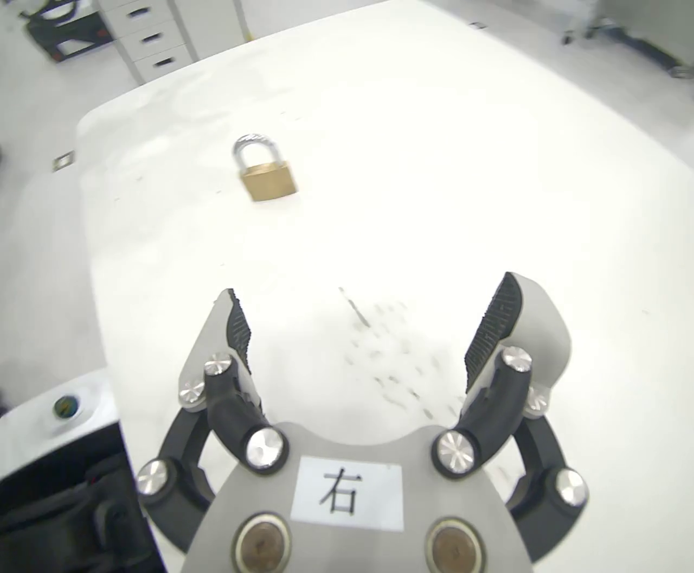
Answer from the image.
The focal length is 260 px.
1. How far is the spot at pixel (325, 45) from the brass lock seen at (269, 181)? Roughly is fine.
287 mm.
2. the depth at the scuffed white bench seen at (434, 163)? Roughly is fine.
254 mm.
3. Measure the straight-line distance from the scuffed white bench seen at (434, 163) to the spot at pixel (425, 338). Roughly is fine.
173 mm.
4. Is the brass lock seen at (269, 181) less than 400 mm away from where the picture was taken?
Yes.
5. Which object has the greater depth, the spot at pixel (198, 203) or the spot at pixel (168, 63)?
The spot at pixel (168, 63).
6. What's the distance between the spot at pixel (278, 269) and the spot at pixel (301, 413)? Roughly is fine.
110 mm.
